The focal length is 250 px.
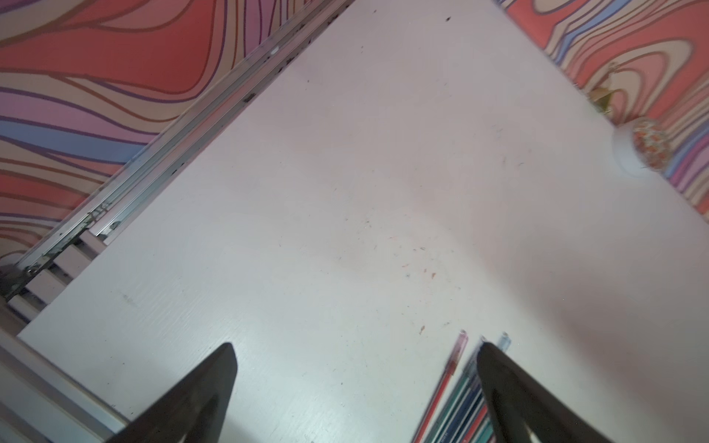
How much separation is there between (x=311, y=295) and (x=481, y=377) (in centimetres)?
21.4

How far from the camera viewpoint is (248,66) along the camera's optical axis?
0.333 m

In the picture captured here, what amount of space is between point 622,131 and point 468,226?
34.4 centimetres

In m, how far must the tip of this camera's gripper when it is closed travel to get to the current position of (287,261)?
0.203

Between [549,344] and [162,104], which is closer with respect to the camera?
[162,104]

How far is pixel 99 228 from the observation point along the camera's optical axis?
0.266 m

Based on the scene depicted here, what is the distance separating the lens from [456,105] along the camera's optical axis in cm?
36.5

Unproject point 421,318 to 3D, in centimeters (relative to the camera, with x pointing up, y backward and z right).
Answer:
(-11.6, -30.7, 8.2)

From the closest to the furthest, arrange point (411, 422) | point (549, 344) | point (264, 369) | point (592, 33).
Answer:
point (264, 369)
point (411, 422)
point (549, 344)
point (592, 33)

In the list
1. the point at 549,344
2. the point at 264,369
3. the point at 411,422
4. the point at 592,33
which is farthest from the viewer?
the point at 592,33

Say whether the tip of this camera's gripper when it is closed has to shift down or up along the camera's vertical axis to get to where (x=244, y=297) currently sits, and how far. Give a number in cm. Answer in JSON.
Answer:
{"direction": "down", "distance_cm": 3.0}

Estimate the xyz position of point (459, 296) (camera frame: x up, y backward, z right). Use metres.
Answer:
(-0.095, -0.322, 0.134)

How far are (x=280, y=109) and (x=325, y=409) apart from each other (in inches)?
12.93

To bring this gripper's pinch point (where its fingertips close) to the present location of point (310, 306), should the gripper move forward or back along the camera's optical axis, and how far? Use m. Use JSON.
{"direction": "forward", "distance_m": 0.186}

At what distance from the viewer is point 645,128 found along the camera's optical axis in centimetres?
42.6

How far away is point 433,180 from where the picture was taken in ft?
1.110

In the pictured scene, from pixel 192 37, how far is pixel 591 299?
61.0cm

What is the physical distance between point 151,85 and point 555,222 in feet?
1.787

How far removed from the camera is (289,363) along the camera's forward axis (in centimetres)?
26.8

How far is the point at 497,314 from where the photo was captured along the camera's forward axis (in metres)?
0.330

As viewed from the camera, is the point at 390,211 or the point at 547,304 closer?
the point at 390,211

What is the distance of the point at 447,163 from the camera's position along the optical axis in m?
0.347

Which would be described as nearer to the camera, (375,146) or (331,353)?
(331,353)

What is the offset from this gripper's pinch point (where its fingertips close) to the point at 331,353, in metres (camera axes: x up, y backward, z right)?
(-0.092, -0.183, -0.028)

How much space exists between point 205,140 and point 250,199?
89mm

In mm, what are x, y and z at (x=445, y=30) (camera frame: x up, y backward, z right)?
(270, -380, 138)

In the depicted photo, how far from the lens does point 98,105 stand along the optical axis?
0.229 metres
